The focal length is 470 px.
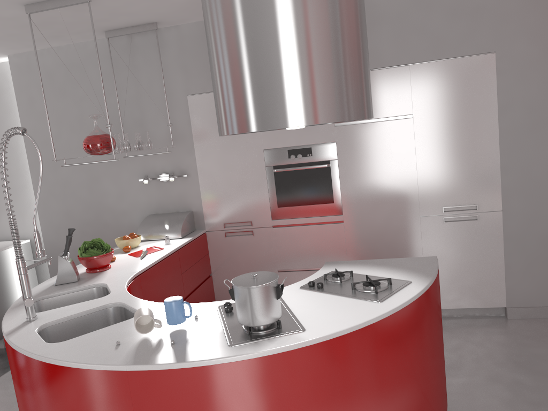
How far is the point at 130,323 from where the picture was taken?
211cm

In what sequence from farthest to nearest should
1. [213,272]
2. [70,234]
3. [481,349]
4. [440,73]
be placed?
[213,272]
[440,73]
[481,349]
[70,234]

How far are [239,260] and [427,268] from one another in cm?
205

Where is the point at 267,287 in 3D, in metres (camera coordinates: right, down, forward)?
(-0.02, 0.31, 1.80)

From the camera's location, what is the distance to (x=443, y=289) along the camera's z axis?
380cm

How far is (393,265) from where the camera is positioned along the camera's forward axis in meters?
2.51

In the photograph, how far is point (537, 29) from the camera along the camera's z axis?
3.35 meters

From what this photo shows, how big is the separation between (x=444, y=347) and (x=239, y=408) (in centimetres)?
216

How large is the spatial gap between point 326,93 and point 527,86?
2.44 meters

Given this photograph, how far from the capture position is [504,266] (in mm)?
3668

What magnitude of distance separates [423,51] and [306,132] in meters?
1.06

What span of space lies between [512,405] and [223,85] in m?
2.34

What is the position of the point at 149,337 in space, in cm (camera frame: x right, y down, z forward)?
(-51, 54, 193)

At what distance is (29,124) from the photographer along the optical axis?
4339 millimetres

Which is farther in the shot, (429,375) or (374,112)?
(374,112)

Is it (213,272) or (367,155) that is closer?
(367,155)

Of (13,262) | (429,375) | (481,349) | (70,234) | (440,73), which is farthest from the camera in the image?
(13,262)

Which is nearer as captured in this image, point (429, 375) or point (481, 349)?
point (429, 375)

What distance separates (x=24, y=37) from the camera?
12.2 ft

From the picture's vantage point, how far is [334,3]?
1657 millimetres

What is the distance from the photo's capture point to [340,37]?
1.68m

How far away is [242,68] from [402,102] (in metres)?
2.23

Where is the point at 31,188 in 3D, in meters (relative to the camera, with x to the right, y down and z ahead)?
(-2.39, -0.17, 4.69)
